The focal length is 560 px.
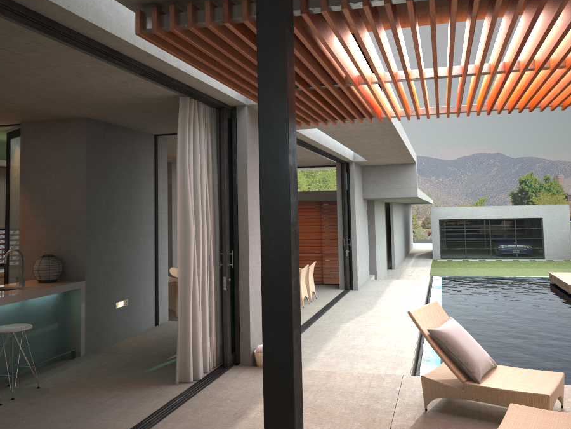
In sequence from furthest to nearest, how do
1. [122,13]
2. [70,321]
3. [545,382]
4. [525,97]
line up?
[70,321] → [525,97] → [545,382] → [122,13]

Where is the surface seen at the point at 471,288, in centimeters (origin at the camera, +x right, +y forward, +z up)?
(466, 1436, -185)

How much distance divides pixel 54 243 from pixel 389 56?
5.07 m

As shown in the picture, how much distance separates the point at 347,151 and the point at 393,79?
8.99 metres

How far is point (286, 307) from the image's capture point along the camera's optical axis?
2163mm

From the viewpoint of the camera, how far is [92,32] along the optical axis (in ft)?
12.3

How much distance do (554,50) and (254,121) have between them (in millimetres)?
3673

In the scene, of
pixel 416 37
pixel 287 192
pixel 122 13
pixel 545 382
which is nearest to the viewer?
pixel 287 192

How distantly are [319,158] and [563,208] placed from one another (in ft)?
67.0

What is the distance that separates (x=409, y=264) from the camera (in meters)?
27.9

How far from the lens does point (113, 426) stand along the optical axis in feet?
15.3

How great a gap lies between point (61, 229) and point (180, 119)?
2.48m

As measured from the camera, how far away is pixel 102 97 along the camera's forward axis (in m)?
5.86

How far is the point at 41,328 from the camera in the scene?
21.4ft

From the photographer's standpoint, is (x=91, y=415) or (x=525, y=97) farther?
(x=525, y=97)

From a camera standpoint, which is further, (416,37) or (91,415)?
(91,415)

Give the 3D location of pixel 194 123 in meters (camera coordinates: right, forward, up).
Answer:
(-0.99, 6.02, 0.98)

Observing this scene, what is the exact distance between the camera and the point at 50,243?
23.5 feet

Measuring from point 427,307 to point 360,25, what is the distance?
298 centimetres

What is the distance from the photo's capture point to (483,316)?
10.7 m

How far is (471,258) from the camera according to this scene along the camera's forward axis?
30125mm

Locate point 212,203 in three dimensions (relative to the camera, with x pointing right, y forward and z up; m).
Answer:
(-0.84, 6.40, 0.13)

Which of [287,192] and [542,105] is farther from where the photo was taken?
[542,105]
